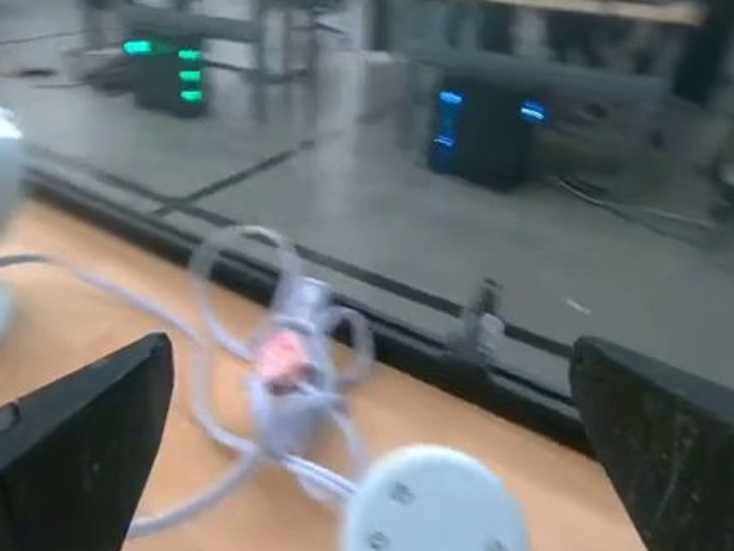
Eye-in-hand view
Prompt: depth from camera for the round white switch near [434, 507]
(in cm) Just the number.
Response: 21.1

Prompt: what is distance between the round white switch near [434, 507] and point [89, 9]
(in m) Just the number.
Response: 5.059

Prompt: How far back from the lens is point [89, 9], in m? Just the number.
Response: 4.184

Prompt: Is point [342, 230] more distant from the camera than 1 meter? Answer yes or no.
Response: yes

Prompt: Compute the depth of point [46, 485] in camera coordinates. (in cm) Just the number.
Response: 6.5

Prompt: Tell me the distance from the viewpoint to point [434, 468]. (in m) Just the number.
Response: 0.216

